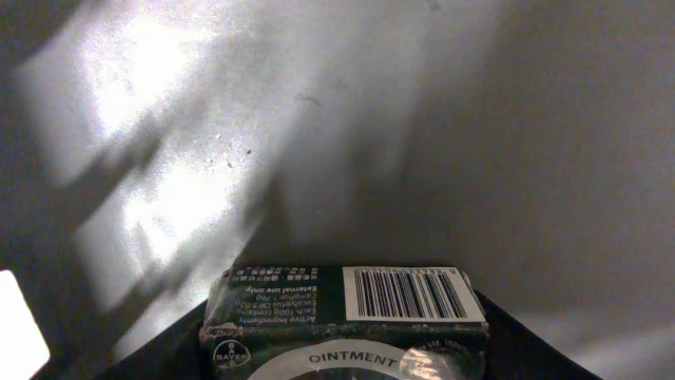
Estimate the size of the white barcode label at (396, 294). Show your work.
Real size ~ 2.8 cm
Edges: (345, 294), (470, 294)
Size in the image = 470 - 345 = 125 px
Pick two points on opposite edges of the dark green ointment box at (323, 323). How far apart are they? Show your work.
Real size ~ 5.6 cm
Edges: (205, 323), (486, 323)
Size in the image = 486 - 205 = 281 px
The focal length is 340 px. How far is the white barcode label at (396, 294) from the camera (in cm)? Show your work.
Depth = focal length * real size / size in the image = 340 * 2.8 / 125 = 7.6 cm
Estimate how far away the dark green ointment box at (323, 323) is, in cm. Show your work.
Depth = focal length * real size / size in the image = 340 * 5.6 / 281 = 6.8 cm
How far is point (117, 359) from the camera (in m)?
0.097
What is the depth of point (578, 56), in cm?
7.4
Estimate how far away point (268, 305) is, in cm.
7.1
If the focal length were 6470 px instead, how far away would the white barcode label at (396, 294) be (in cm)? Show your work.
Depth = focal length * real size / size in the image = 6470 * 2.8 / 125 = 144.9 cm
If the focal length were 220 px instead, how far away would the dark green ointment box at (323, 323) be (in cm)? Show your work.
Depth = focal length * real size / size in the image = 220 * 5.6 / 281 = 4.4 cm
